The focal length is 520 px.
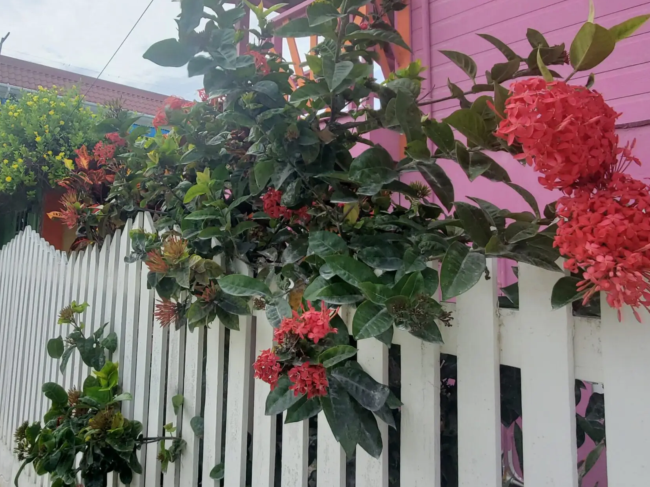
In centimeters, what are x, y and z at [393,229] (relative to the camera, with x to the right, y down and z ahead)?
(15, -4, 121)

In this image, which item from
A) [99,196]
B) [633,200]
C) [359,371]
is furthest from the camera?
[99,196]

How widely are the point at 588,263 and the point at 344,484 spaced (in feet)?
2.66

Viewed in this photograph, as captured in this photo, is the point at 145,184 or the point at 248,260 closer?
the point at 248,260

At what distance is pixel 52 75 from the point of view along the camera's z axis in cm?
1318

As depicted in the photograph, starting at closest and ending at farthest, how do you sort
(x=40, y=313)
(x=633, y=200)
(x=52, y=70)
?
(x=633, y=200) → (x=40, y=313) → (x=52, y=70)

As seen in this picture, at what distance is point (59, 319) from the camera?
2.41m

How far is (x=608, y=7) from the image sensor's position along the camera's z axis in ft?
8.98

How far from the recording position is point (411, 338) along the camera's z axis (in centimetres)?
118

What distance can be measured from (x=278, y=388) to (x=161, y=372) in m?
0.92

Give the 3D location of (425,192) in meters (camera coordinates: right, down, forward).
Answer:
(0.25, -0.13, 1.32)

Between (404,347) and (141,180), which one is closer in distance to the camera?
(404,347)

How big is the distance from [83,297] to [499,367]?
2.16 metres

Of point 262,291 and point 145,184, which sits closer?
point 262,291

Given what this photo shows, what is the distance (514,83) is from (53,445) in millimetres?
1932

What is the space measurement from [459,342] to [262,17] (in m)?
1.05

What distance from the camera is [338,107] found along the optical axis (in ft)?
4.33

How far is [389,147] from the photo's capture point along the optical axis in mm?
3691

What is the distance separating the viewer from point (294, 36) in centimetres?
126

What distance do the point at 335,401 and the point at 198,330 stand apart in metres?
0.78

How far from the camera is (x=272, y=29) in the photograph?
1453 mm

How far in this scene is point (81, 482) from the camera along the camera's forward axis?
2.05 m

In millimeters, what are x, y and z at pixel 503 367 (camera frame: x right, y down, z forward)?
(379, 261, 1205)
